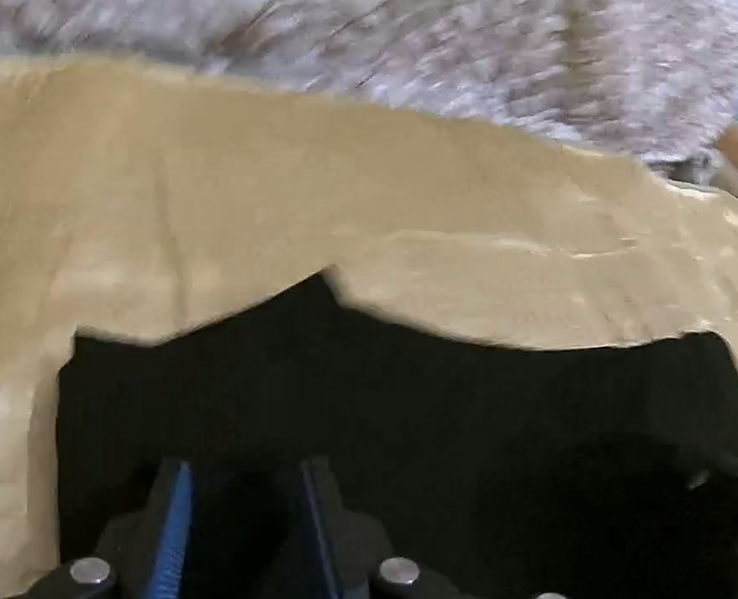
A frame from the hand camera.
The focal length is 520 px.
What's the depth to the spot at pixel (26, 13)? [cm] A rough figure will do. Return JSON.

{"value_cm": 26}

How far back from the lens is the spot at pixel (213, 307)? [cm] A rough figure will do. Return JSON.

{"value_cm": 19}

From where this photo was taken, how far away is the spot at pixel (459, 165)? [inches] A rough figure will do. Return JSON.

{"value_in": 15}

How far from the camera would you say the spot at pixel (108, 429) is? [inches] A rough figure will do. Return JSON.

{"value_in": 5}

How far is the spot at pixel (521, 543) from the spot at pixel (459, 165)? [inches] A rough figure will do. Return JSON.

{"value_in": 11}

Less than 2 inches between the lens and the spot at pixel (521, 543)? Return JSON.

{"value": false}

